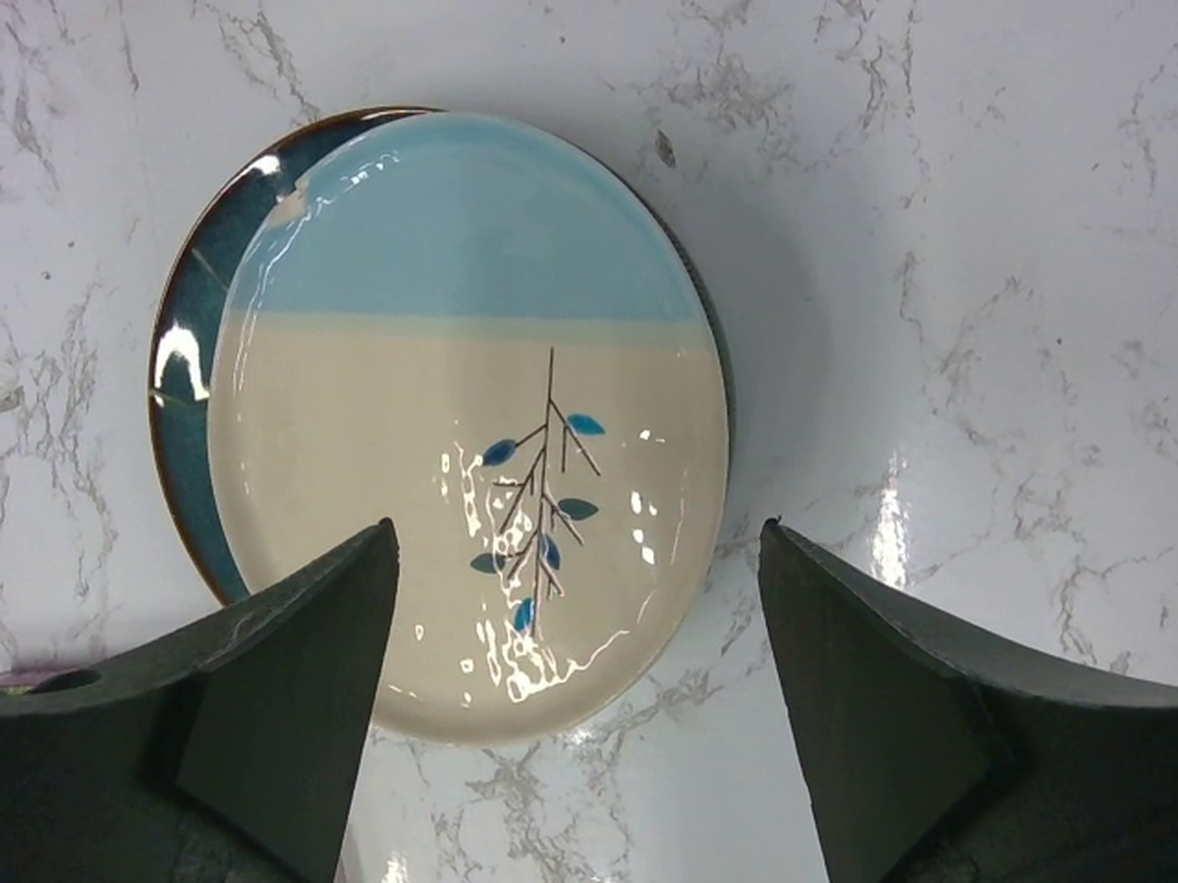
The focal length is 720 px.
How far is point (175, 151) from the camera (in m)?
0.32
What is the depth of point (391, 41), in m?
0.28
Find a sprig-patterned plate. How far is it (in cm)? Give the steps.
Position in the image: (468, 348)
Edge pixels: (467, 116), (467, 742)
Size in the image = 742 - 116 = 626 px
Actual size ≈ 20.0 cm
Distance from the camera = focal length · actual size / size in the image = 720 · 20.0 / 626 = 23.0 cm
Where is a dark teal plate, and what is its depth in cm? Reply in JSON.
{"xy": [186, 322], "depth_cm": 27.8}
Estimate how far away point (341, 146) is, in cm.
24.3
